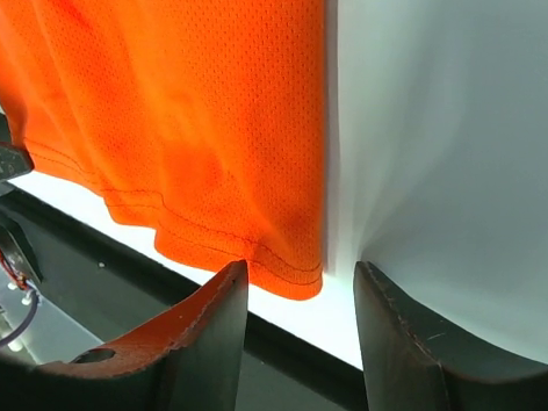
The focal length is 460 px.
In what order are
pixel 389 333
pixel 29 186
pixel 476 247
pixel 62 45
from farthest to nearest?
pixel 29 186 > pixel 62 45 > pixel 476 247 > pixel 389 333

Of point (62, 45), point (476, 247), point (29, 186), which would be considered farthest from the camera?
point (29, 186)

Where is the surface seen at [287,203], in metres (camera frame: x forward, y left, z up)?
(0.147, -0.003, 0.000)

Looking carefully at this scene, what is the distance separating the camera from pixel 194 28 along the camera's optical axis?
0.131m

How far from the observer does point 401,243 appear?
14.7 centimetres

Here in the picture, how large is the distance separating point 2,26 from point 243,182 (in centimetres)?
14.4

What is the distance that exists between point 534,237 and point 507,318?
0.099 ft

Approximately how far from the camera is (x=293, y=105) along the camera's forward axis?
0.425 ft

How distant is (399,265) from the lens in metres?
0.151

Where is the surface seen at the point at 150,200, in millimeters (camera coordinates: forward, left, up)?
(201, 54, 2)

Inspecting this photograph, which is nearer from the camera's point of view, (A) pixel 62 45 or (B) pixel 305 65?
(B) pixel 305 65

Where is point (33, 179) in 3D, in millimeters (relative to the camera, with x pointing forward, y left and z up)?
(313, 159, 16)

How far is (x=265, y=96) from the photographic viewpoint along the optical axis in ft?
0.427

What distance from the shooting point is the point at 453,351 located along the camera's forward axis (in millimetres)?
76

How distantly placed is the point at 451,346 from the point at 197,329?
4.7cm

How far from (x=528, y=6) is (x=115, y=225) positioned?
9.09 inches

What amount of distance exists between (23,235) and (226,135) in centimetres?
29.7

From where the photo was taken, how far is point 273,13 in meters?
0.120

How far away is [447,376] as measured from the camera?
0.057 metres

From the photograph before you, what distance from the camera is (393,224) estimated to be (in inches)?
5.74

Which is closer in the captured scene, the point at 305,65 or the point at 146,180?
the point at 305,65

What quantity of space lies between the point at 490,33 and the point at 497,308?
0.256 ft

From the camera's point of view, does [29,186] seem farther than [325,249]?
Yes
